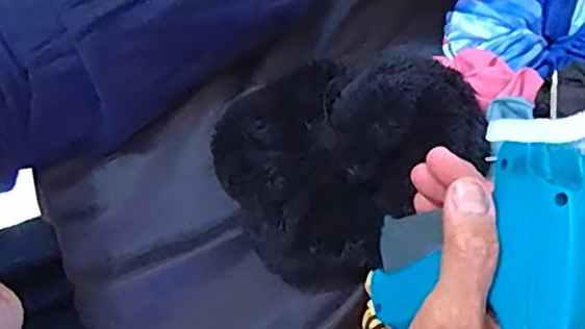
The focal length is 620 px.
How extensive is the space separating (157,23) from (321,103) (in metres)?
0.10

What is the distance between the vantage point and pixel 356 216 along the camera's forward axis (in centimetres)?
33.3

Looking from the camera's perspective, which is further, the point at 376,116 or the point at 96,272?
the point at 96,272

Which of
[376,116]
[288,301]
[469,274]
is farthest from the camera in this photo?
[288,301]

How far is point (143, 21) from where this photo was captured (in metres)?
0.33

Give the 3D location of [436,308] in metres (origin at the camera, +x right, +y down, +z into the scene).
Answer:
(0.059, 0.059, 0.253)

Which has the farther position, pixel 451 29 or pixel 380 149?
pixel 451 29

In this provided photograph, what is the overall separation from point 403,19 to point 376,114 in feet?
0.42

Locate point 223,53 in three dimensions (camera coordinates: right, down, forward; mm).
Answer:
(-41, -66, 364)

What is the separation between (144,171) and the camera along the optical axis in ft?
1.23

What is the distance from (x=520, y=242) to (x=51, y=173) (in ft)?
0.87

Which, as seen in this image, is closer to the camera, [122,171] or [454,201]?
[454,201]

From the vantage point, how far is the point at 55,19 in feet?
1.07

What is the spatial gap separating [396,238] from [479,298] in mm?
79

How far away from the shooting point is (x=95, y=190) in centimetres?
37.1

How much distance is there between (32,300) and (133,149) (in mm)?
183

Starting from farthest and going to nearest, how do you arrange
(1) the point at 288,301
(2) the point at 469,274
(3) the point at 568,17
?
(3) the point at 568,17
(1) the point at 288,301
(2) the point at 469,274

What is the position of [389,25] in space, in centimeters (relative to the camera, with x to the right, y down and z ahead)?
(6.5, -9.3, 41.1)

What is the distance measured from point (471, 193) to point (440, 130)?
7.2 centimetres

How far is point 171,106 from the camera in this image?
380 mm

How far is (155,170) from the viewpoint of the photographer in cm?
37.2

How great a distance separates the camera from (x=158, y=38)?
0.34m

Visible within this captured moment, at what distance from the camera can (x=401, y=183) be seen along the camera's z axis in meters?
0.33
